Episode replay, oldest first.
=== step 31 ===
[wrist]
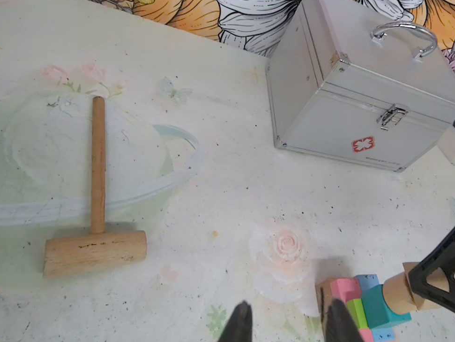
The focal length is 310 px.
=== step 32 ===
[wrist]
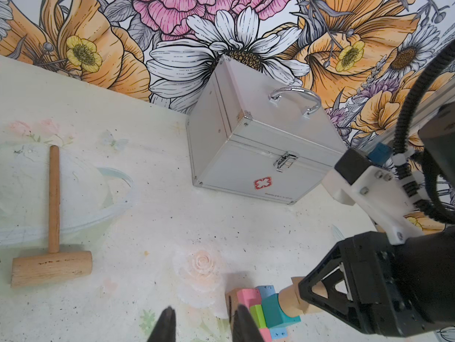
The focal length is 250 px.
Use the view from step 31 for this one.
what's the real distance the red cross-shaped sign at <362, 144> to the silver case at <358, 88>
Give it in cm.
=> 11.6 cm.
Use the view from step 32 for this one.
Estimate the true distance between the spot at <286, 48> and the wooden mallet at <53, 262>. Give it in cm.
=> 51.8 cm.
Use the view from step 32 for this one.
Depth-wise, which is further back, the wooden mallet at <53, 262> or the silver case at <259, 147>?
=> The silver case.
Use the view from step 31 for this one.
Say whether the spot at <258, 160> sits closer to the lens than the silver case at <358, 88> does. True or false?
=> False.
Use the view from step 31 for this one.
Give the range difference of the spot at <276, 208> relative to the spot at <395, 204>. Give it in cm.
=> -7.4 cm.
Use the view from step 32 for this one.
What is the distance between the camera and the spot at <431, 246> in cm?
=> 18.5 cm.
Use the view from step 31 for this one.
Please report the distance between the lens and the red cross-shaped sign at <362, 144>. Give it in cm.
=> 44.1 cm.
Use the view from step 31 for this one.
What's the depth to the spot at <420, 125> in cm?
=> 40.7 cm.
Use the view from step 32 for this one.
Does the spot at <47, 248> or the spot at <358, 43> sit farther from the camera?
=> The spot at <358, 43>.
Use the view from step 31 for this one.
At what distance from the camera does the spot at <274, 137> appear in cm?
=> 45.5 cm.
